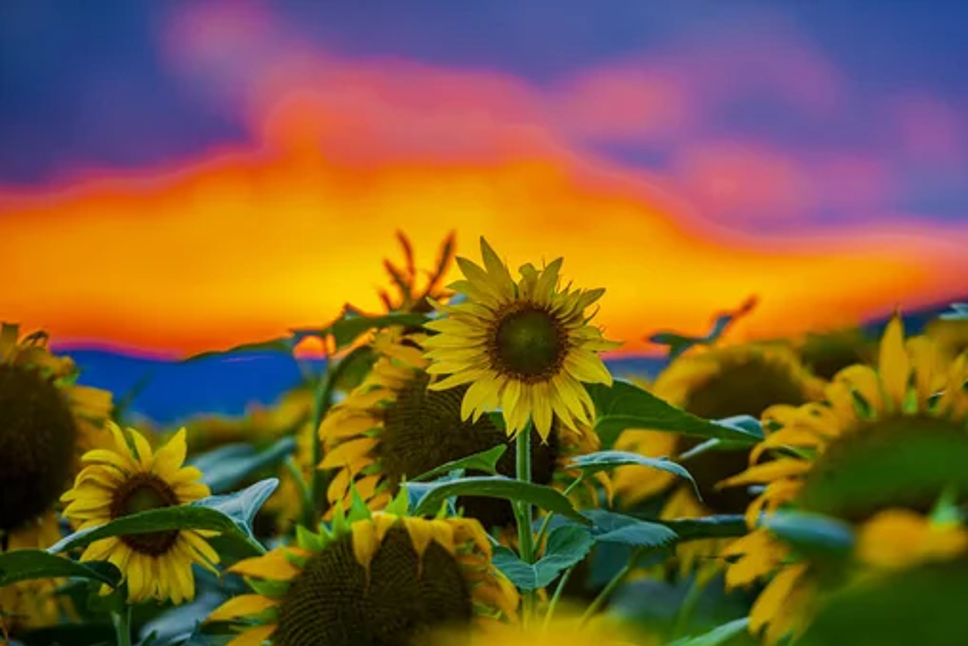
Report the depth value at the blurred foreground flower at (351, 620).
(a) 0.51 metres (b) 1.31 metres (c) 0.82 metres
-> (b) 1.31 metres
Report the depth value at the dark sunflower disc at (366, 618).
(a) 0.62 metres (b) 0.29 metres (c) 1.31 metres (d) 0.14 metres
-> (c) 1.31 metres
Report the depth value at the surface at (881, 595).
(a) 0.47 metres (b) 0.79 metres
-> (b) 0.79 metres
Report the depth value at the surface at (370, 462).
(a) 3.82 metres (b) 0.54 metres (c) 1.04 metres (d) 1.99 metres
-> (d) 1.99 metres
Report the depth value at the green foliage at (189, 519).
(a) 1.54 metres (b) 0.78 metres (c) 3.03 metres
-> (a) 1.54 metres
